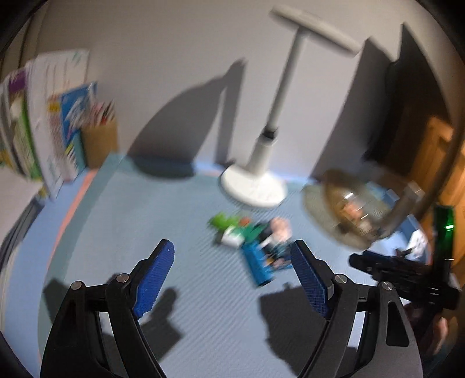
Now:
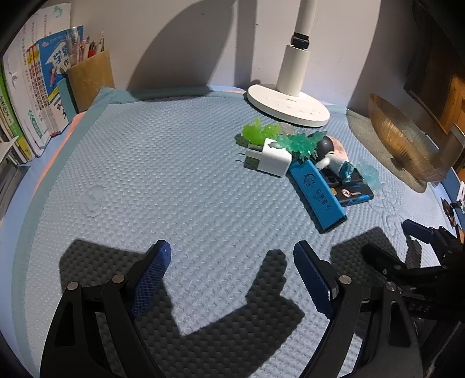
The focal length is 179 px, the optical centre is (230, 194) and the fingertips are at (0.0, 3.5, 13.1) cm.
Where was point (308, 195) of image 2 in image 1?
[251, 263]
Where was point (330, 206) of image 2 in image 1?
[261, 272]
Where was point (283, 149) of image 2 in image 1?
[238, 236]
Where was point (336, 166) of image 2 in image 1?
[275, 243]
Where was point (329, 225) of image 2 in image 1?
[259, 284]
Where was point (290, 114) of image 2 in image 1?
[252, 198]
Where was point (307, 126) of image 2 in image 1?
[263, 207]
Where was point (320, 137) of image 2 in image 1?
[265, 226]
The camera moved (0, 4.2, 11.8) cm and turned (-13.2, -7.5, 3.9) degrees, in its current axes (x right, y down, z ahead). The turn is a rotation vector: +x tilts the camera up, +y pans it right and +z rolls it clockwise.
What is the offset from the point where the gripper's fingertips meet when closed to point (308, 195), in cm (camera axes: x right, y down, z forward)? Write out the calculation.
Match in image 1: (251, 263)
Lens distortion: too large to triangulate
Estimated depth ≈ 15.5 cm
Right of the camera ≈ 7.3 cm
Down from the camera ≈ 0.1 cm
Offset = (right, down, depth) - fingertips = (7.3, 0.1, 15.5) - (0.0, 3.5, 13.1) = (7.3, -3.4, 2.4) cm
Between the fingers? no
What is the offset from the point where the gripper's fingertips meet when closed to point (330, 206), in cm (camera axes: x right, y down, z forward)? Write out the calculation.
Match in image 1: (261, 272)
Lens distortion: too large to triangulate
Estimated depth ≈ 13.7 cm
Right of the camera ≈ 8.6 cm
Down from the camera ≈ 1.0 cm
Offset = (right, down, depth) - fingertips = (8.6, 1.0, 13.7) - (0.0, 3.5, 13.1) = (8.6, -2.5, 0.6) cm
Between the fingers? no
